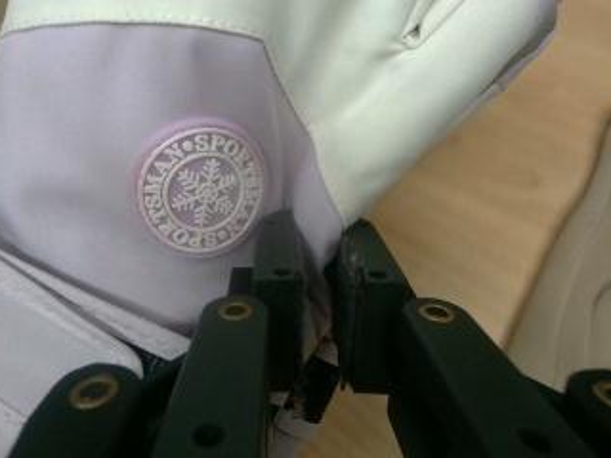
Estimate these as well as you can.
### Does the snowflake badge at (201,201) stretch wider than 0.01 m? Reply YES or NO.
YES

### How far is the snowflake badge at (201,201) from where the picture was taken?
It's roughly 86 mm from the lens.

